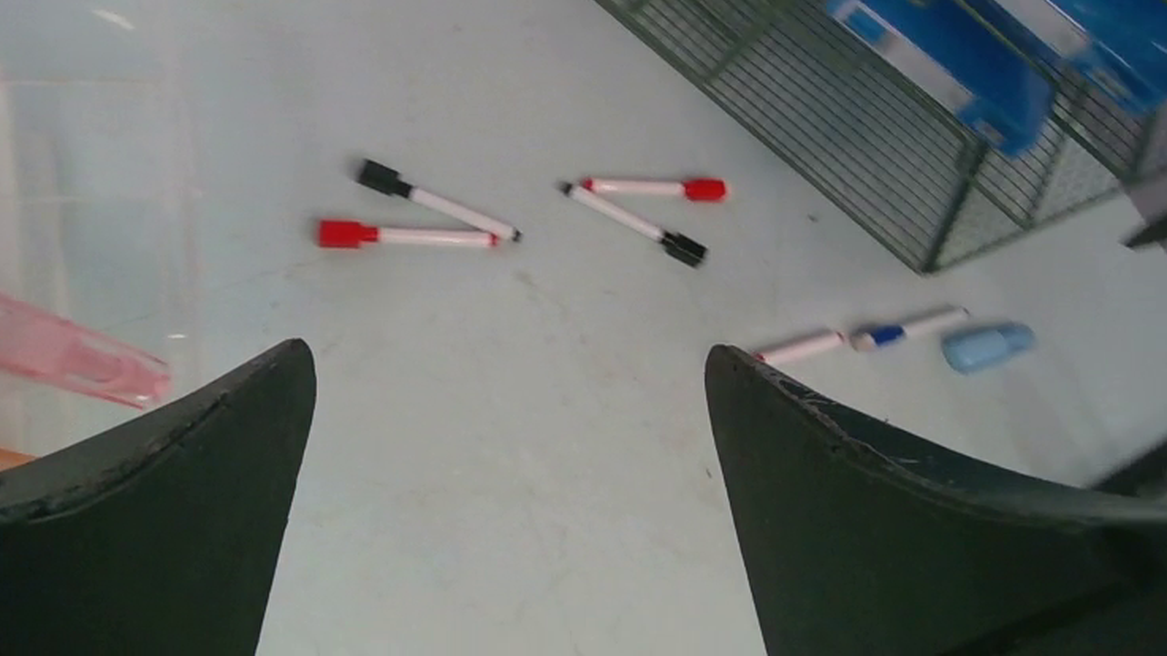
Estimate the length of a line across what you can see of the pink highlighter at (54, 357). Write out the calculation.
Physical size: about 2.4 cm
Edge pixels: (47, 383), (66, 320)
Apparent size = sqrt((66 - 47)^2 + (383 - 320)^2) = 66 px
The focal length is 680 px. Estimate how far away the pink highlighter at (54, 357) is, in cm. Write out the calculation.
Depth = focal length * physical size / apparent size = 680 * 2.4 / 66 = 24.7 cm
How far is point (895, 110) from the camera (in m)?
0.571
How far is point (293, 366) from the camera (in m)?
0.136
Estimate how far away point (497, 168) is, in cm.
44.3
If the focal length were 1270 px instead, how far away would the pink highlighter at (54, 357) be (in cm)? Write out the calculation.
Depth = focal length * physical size / apparent size = 1270 * 2.4 / 66 = 46.2 cm
